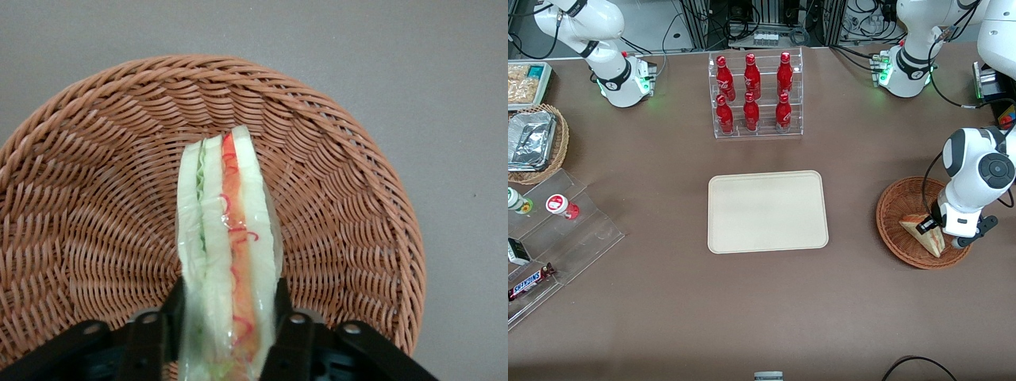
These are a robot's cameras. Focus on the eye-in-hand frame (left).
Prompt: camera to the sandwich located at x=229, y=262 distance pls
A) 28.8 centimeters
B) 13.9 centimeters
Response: B

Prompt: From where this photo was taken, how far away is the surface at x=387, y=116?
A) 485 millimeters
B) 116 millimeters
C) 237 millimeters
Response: C

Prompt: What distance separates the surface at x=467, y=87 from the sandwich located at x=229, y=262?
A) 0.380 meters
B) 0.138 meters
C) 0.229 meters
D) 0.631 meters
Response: C

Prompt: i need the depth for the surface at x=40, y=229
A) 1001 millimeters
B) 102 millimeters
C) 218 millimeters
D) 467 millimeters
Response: C

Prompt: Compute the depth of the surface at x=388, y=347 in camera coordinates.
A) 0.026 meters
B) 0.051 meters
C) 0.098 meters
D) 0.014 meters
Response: C

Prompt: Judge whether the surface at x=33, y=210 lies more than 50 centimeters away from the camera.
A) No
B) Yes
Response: A

